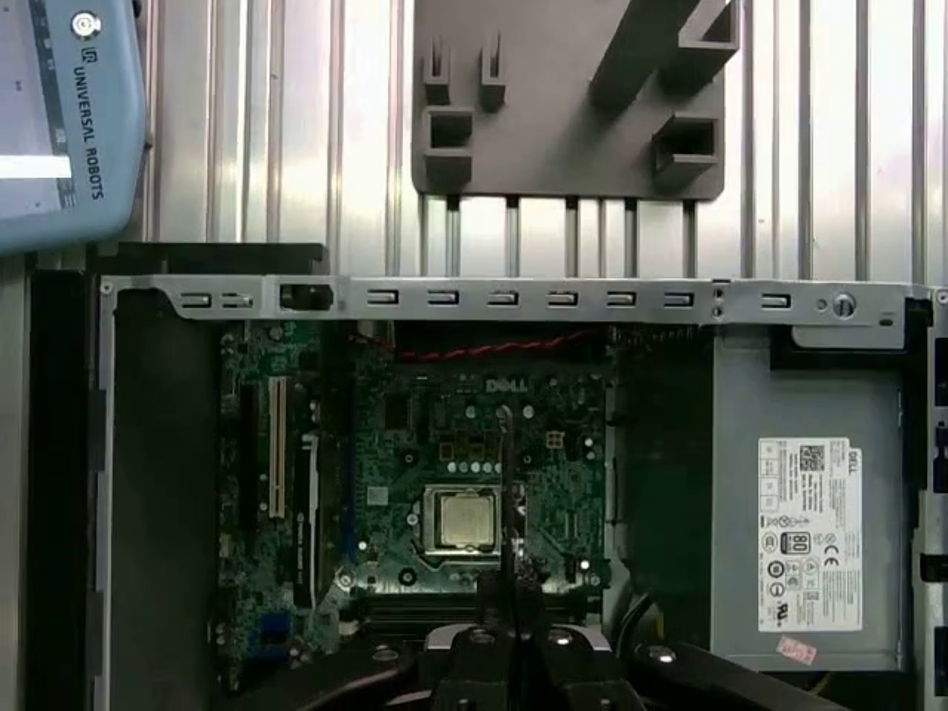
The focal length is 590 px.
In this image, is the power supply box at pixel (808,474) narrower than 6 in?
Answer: yes
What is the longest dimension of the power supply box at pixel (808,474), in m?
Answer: about 0.119 m
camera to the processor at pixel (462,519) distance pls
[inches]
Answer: about 14.4 in
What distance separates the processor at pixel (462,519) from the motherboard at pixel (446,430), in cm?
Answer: about 5.6 cm
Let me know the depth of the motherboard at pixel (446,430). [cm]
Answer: about 37.1 cm
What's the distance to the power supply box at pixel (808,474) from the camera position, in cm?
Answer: about 23.3 cm
